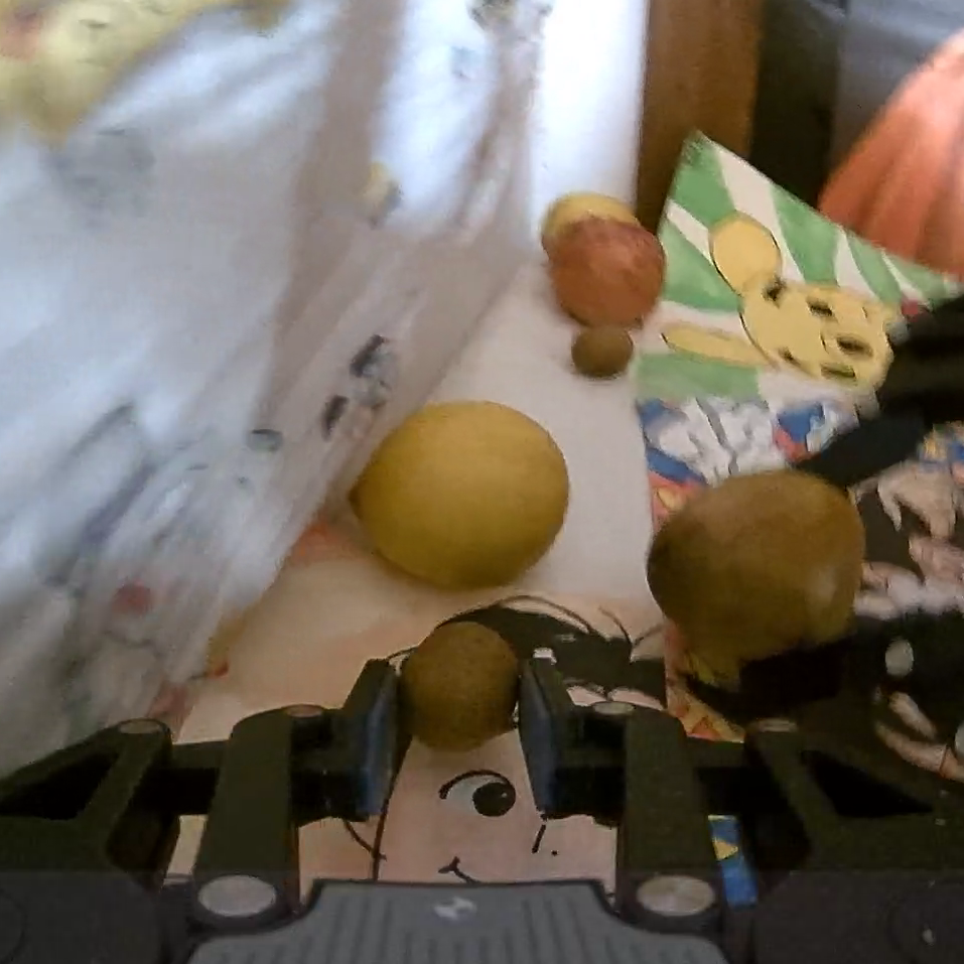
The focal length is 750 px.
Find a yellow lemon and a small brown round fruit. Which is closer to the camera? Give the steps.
Yellow lemon: pixel (463, 493), depth ≈ 20.3 cm
Small brown round fruit: pixel (457, 686), depth ≈ 15.1 cm
Depths: 15.1 < 20.3
Answer: small brown round fruit
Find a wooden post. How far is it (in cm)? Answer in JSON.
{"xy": [702, 0], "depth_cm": 37.8}
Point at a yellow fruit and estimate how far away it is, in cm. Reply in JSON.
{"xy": [579, 208], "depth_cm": 42.1}
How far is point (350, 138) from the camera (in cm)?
16.6
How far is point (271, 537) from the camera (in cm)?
16.2
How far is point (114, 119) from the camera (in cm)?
7.2
